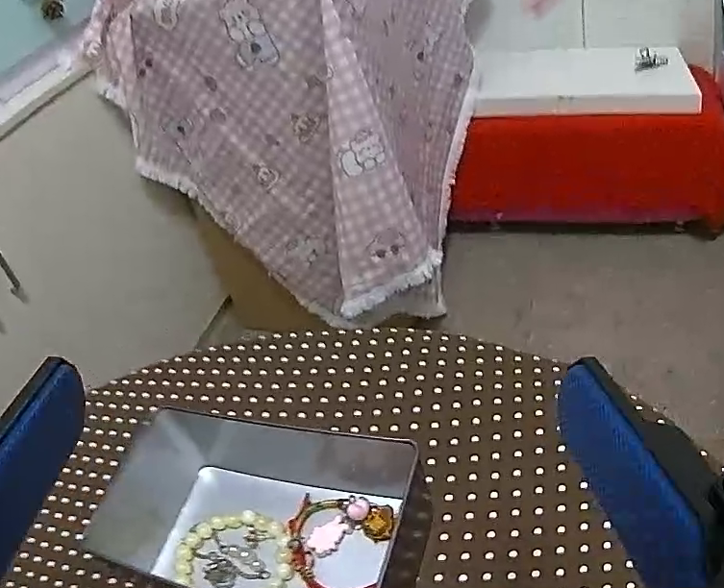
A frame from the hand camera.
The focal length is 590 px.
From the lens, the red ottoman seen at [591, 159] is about 1.272 m away.
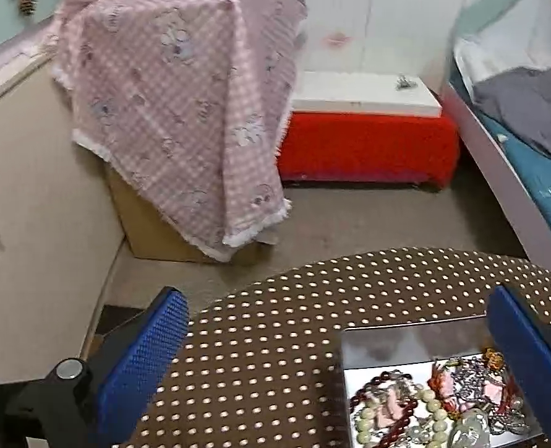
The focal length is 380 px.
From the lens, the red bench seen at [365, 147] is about 1.356 m away.
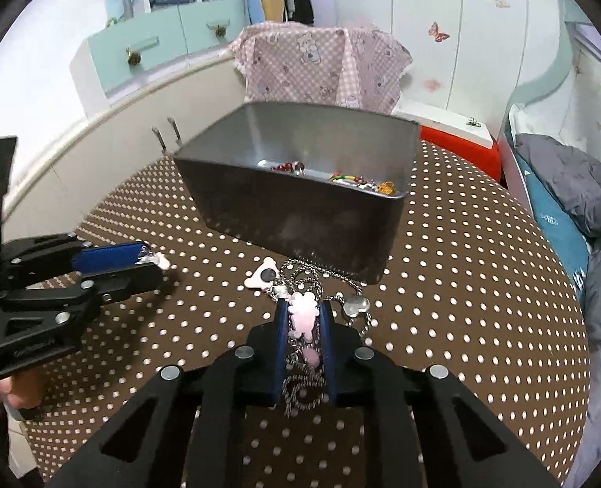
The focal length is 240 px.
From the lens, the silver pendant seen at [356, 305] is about 0.129 m away.
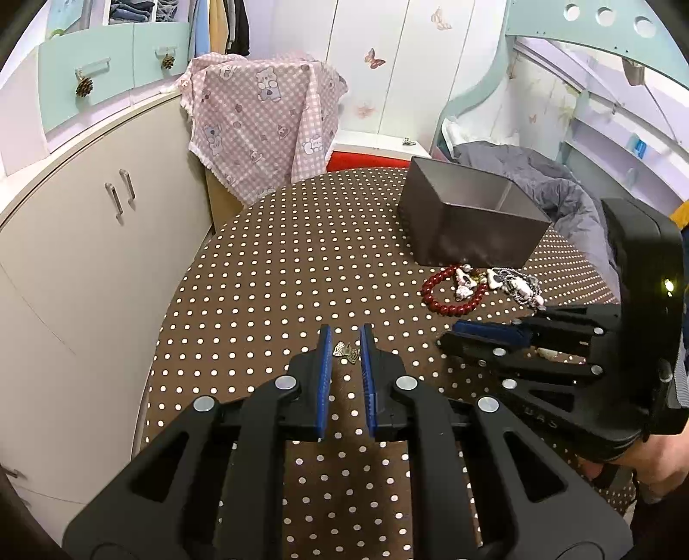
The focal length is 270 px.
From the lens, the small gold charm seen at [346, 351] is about 0.167 m away.
